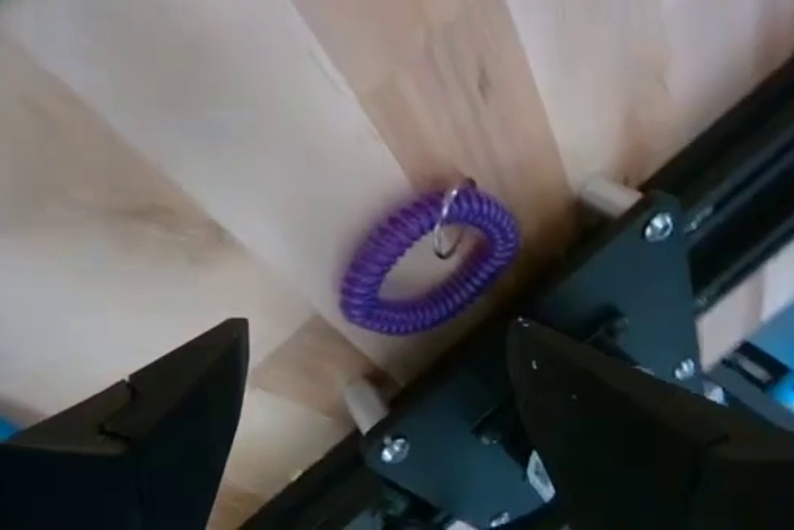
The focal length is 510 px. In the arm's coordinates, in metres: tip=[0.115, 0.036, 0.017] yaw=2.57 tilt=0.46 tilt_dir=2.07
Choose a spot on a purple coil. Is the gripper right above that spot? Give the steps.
Purple coil: at (412, 314)
Spot straight below the gripper: (319, 255)
Gap right in the picture ≈ 0.028 m
Gap up in the picture ≈ -0.026 m
Picture right, in the arm's axes = (cos(yaw), sin(yaw)) = (cos(2.57), sin(2.57)) = (-0.841, 0.541)
Picture up, in the arm's axes = (-sin(yaw), cos(yaw)) = (-0.541, -0.841)
Move = gap right × picture right + gap up × picture up = 0.028 × (-0.841, 0.541) + (-0.026) × (-0.541, -0.841) = (-0.009, 0.037) m
Target = tip + move = (0.115, 0.036) + (-0.009, 0.037) = (0.106, 0.073) m
Length of the move = √((-0.009)² + 0.037²) = 0.038 m
Lined up (within 0.02 m)? 0.038 ≥ 0.02, so no
